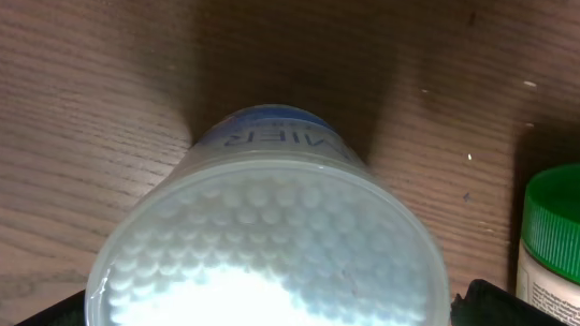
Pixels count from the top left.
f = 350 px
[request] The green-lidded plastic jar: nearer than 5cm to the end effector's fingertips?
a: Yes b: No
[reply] b: No
